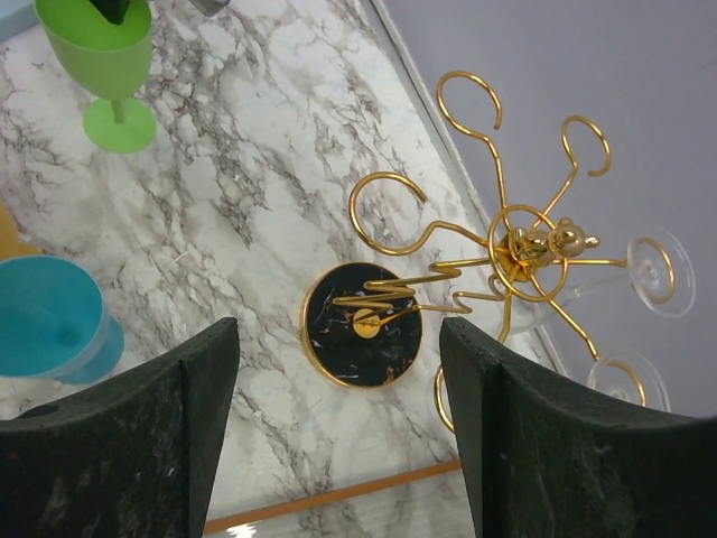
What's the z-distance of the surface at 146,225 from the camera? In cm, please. Estimated at 48.7 cm.
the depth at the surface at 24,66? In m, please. About 0.484 m from the camera.
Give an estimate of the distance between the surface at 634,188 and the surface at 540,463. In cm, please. It comes to 51.9 cm.
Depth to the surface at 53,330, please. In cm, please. I'd say 36.0 cm.
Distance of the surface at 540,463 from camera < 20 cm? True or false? true
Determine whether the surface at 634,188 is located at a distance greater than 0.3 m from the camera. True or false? true
